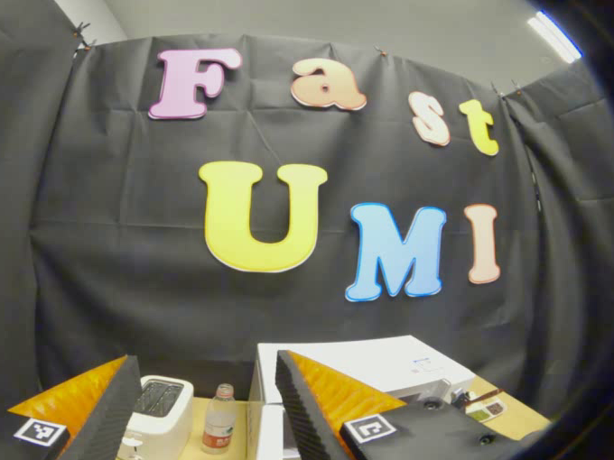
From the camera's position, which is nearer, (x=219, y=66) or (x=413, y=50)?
(x=219, y=66)

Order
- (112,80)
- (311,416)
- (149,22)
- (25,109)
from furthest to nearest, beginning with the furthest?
1. (149,22)
2. (112,80)
3. (25,109)
4. (311,416)

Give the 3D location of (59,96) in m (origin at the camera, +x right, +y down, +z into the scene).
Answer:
(-0.807, -0.561, 0.624)

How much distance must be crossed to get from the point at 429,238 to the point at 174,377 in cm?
90.4

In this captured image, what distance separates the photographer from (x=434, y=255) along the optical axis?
0.914 meters

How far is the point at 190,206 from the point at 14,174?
0.538 metres

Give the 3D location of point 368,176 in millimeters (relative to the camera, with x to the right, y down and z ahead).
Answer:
(202, -185, 887)

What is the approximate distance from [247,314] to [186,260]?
22.8 centimetres

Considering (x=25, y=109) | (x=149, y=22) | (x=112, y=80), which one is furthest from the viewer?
(x=149, y=22)

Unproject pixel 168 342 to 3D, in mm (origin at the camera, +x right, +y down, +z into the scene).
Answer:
(-339, 342, 638)

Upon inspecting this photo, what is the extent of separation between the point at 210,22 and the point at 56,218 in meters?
2.288

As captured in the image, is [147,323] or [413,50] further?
[413,50]

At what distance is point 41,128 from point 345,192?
991mm

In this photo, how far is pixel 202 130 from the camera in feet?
2.537

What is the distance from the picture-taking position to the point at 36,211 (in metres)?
0.564

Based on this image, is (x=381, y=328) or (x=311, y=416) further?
(x=381, y=328)

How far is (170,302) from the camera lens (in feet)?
2.147

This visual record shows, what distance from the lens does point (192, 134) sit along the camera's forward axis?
76.1cm

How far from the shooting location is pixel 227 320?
0.692 m

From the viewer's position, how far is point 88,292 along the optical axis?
588 millimetres

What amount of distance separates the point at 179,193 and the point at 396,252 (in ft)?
2.206

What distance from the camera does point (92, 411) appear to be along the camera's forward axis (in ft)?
0.219

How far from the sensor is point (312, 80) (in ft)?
2.957
